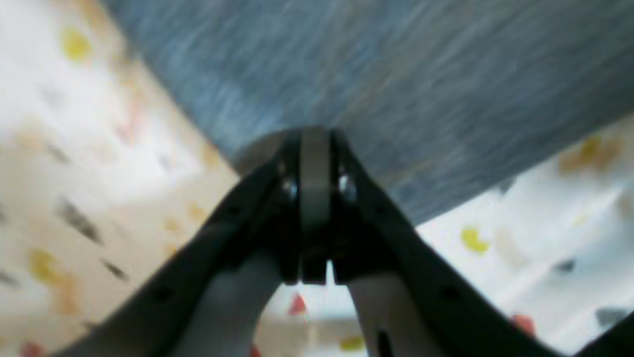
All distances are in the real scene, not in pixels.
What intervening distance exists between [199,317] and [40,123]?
0.117m

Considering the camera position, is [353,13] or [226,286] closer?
[226,286]

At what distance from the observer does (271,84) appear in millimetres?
126

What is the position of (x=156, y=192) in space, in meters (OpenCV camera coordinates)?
(-0.060, 0.005, 0.134)

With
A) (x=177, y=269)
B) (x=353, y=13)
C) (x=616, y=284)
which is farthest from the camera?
(x=616, y=284)

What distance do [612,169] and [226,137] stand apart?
151 mm

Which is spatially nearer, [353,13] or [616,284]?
[353,13]

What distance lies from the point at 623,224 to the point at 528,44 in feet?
0.283

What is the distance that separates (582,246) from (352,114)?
111mm

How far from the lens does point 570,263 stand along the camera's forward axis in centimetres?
15.1

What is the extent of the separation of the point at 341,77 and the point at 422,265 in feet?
0.257

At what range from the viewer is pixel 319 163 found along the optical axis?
0.100 m

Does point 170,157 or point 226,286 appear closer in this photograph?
point 226,286

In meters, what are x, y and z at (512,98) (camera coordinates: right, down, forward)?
(0.070, -0.029, 0.130)

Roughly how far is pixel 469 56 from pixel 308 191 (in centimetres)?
7.8

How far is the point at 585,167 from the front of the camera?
0.144 meters

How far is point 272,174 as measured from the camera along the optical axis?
10.0 cm

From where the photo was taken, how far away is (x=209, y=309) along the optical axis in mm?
66

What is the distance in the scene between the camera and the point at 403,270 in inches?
2.67

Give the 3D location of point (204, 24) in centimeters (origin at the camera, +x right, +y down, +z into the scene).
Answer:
(-3.8, -5.2, 12.1)

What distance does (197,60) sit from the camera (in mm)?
124

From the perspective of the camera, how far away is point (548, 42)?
0.126m

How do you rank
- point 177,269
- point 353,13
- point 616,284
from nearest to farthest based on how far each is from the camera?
point 177,269 → point 353,13 → point 616,284
